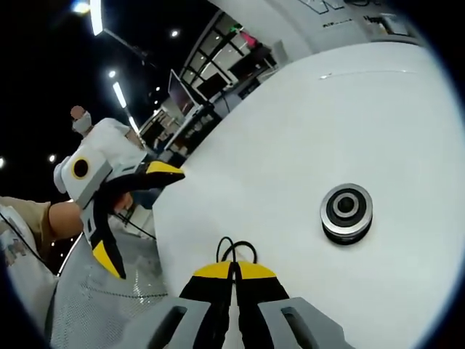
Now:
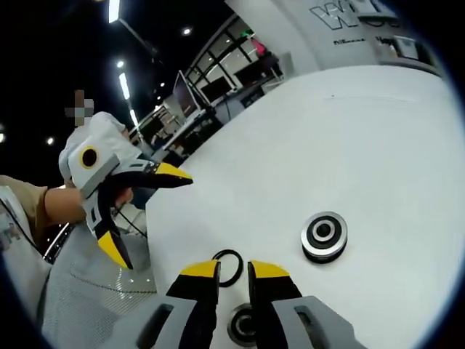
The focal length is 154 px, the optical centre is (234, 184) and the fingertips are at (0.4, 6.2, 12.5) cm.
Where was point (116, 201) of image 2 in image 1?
[115, 207]
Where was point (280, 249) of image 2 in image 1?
[297, 233]
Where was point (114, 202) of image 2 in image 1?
[113, 209]
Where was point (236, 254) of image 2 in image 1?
[249, 245]
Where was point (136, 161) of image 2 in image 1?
[129, 165]
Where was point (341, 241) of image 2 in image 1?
[367, 216]
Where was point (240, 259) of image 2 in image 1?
[253, 251]
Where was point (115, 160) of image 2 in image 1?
[108, 167]
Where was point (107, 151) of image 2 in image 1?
[99, 159]
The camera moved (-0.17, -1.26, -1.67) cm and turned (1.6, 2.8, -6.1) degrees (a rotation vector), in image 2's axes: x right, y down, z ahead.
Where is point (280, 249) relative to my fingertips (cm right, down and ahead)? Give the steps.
Match in image 1: (297, 233)
Lens distortion: small
With the camera's turn undone = (297, 233) rotated by (-1.6, -2.8, 6.1) degrees = (283, 243)
Parallax in y = 243 - 249 = -6 px, too small to triangulate
Estimated depth ~ 14.0 cm
Right of the camera ~ 4.6 cm
Down from the camera ~ 6.5 cm
Offset = (right, down, depth) - fingertips = (4.6, 6.5, 14.0) - (0.4, 6.2, 12.5) = (4.2, 0.3, 1.5) cm
If I closed now, would that point be between the fingertips? maybe
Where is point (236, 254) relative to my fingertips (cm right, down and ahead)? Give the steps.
Match in image 1: (249, 245)
Lens distortion: small
With the camera's turn undone = (249, 245) rotated by (-1.6, -2.8, 6.1) degrees = (235, 251)
Parallax in y = 251 - 254 = -3 px, too small to triangulate
Estimated depth ~ 16.1 cm
Right of the camera ~ 0.3 cm
Down from the camera ~ 7.8 cm
Offset = (right, down, depth) - fingertips = (0.3, 7.8, 16.1) - (0.4, 6.2, 12.5) = (-0.1, 1.6, 3.6) cm
If I closed now, would that point be between the fingertips? no
